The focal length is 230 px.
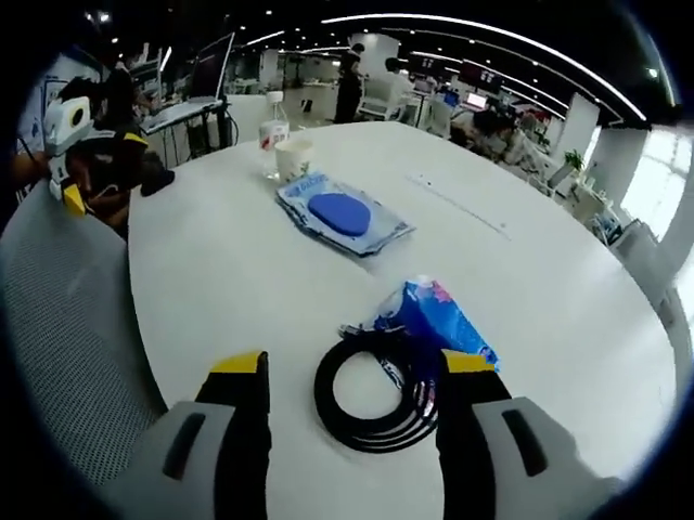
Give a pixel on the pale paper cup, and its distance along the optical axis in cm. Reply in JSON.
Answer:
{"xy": [293, 159], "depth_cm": 36.2}

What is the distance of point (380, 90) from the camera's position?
7.466 feet

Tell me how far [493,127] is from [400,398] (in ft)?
8.284

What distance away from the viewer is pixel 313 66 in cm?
413.1

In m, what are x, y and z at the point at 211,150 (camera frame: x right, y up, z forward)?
(-1.062, 0.804, 1.377)

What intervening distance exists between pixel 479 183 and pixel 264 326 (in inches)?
25.74

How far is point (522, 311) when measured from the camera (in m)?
0.257

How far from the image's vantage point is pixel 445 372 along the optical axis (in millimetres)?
82

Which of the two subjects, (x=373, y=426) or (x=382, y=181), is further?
(x=382, y=181)

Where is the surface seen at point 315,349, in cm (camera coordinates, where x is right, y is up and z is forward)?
(-3.5, -9.0, 20.4)

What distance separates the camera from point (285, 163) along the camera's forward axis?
367 millimetres

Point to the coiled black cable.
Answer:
[375, 395]

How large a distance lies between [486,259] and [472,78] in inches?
126.88

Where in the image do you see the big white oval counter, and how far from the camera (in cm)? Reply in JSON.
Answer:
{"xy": [228, 293], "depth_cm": 23.4}

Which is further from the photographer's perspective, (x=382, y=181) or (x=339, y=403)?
(x=382, y=181)

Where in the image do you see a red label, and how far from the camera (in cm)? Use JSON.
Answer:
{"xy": [274, 133], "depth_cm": 36.7}

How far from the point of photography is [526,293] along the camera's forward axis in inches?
11.20

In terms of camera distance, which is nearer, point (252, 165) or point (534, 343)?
point (534, 343)

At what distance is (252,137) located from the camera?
178.1 cm

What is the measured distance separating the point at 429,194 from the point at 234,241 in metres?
0.388

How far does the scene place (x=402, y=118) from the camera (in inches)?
110.41
